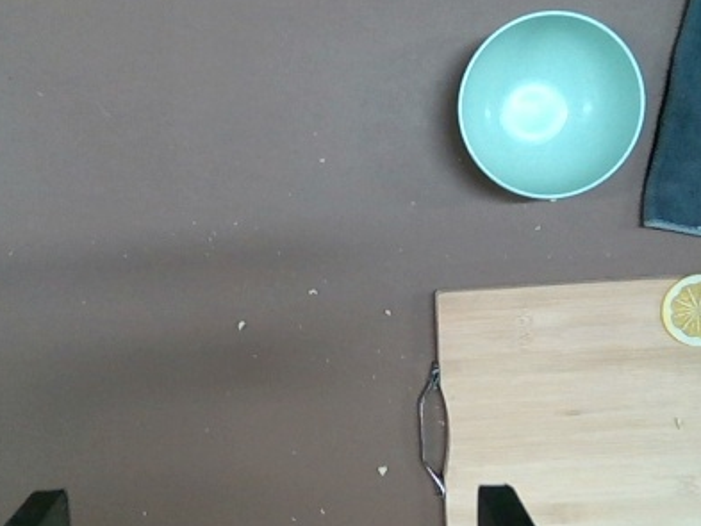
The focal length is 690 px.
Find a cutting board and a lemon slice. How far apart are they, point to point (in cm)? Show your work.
Cutting board: pixel (577, 403), depth ≈ 55.9 cm
Lemon slice: pixel (700, 305), depth ≈ 54.2 cm
Gap in the image plane ≈ 12.2 cm
Depth gap = 55.9 - 54.2 = 1.7 cm
Straight-line distance = sqrt(gap in the image plane^2 + depth gap^2) = sqrt(12.2^2 + 1.7^2) = 12.3 cm
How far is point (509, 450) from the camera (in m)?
0.566
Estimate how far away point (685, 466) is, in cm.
56.1
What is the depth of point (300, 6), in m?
0.544
